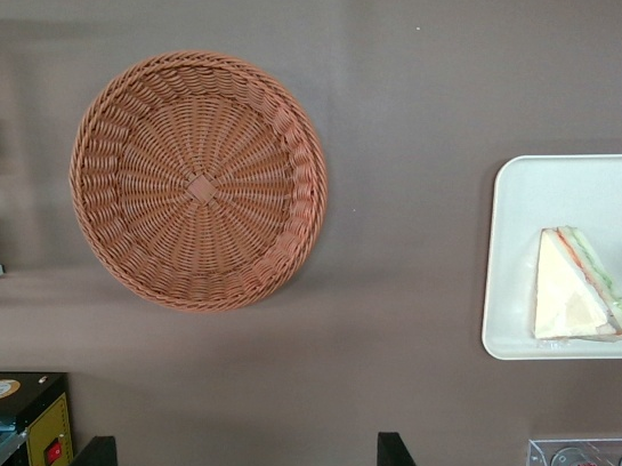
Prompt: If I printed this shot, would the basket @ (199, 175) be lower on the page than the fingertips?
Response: No.

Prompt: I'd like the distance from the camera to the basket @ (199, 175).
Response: The distance between the lens and the basket @ (199, 175) is 545 mm.

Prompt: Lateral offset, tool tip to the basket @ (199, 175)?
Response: Relative to the jaws, the side-to-side position of the basket @ (199, 175) is 82 mm to the left.

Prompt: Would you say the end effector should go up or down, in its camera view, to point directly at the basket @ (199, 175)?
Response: In the wrist camera frame, the gripper points at the basket @ (199, 175) by going up.

